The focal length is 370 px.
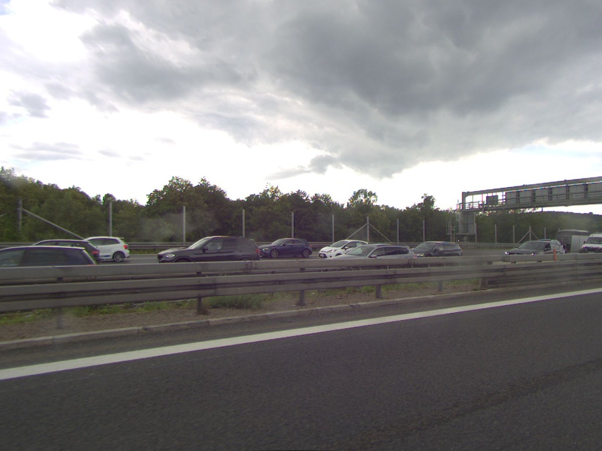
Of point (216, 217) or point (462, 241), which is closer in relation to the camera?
point (462, 241)

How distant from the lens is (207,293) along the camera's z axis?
598 centimetres

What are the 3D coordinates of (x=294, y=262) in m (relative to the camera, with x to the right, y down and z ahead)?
(-0.13, 0.69, 7.05)

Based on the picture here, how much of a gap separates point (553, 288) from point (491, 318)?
4933mm

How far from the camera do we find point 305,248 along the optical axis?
93.4 ft

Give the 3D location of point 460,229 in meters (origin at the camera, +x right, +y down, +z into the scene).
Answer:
(24.09, 0.65, 56.29)

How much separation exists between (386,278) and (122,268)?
514 cm

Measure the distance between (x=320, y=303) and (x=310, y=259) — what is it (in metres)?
0.83

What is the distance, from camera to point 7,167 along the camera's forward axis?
49.7m

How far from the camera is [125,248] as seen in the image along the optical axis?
2171 cm

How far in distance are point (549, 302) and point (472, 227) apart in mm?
51826

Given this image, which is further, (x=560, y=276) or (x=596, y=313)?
(x=560, y=276)

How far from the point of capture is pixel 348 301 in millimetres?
7524

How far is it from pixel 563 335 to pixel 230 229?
7065 centimetres

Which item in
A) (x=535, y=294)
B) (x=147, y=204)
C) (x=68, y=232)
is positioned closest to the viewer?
(x=535, y=294)

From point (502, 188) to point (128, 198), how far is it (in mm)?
59389

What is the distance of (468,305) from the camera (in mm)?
7642

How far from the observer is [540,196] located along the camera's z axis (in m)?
47.3

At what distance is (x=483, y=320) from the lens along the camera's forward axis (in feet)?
21.2

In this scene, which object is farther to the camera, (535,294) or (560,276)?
(560,276)

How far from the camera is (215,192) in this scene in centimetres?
7732

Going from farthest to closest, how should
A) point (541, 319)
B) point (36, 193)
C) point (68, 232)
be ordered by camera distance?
point (36, 193)
point (68, 232)
point (541, 319)

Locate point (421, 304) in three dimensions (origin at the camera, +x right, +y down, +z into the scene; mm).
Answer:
(2455, 1561, 7596)
